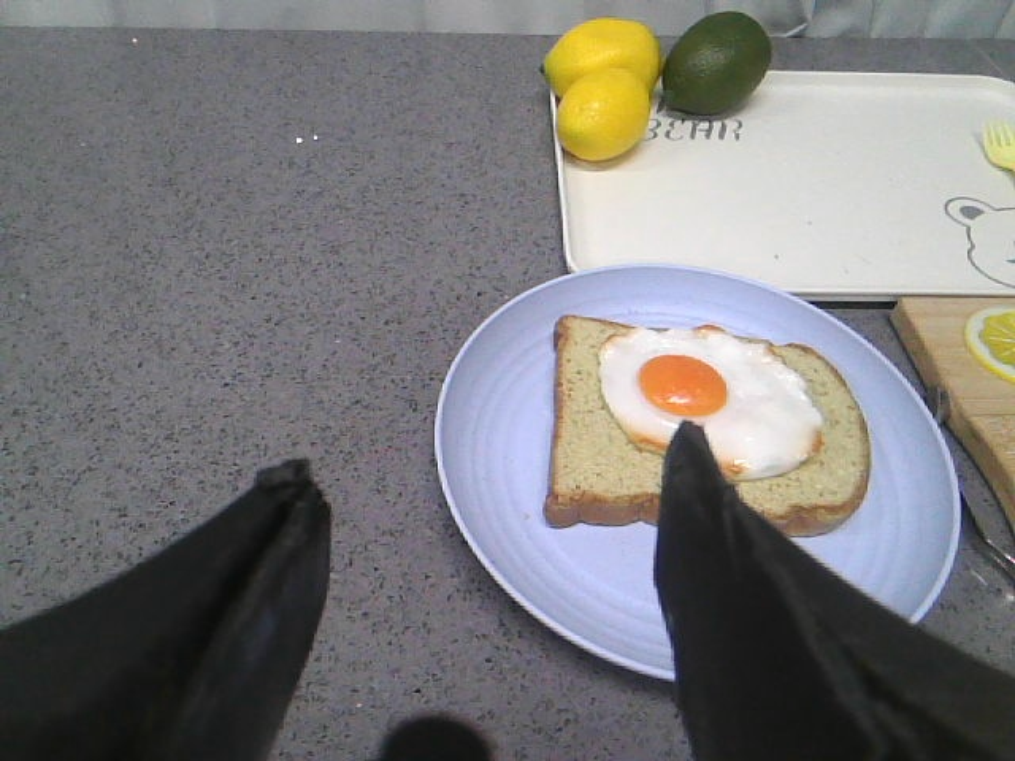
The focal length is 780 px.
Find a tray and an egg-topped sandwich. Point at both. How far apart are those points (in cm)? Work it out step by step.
Tray: at (847, 186), depth ≈ 53.1 cm
Egg-topped sandwich: at (777, 411), depth ≈ 34.9 cm
Gap in the image plane ≈ 17.6 cm
Depth gap = 53.1 - 34.9 = 18.2 cm
Distance = √(gap in the image plane² + depth gap²) = √(17.6² + 18.2²) = 25.3 cm
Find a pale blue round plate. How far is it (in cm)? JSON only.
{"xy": [579, 577], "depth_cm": 32.3}
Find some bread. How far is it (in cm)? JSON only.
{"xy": [605, 479], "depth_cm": 33.4}
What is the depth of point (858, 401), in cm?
37.5
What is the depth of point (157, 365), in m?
0.41
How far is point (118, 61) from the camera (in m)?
0.64
